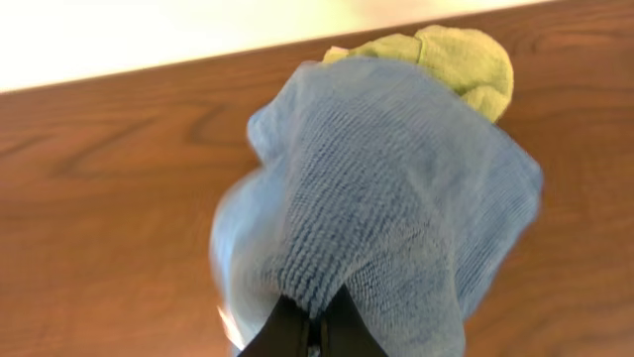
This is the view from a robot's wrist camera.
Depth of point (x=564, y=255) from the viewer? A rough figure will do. 27 centimetres
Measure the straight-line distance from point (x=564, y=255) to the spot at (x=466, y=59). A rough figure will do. 19 centimetres
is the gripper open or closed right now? it looks closed, with its dark tips together at the bottom of the view.
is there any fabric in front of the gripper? yes, there's crumpled fabric right in front of it.
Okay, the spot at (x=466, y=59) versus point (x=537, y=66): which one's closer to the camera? the spot at (x=466, y=59)
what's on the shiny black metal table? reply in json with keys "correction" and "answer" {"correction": "the surface is brown and looks like wood, not black metal", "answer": "a blue-grey cloth and a yellowish cloth"}
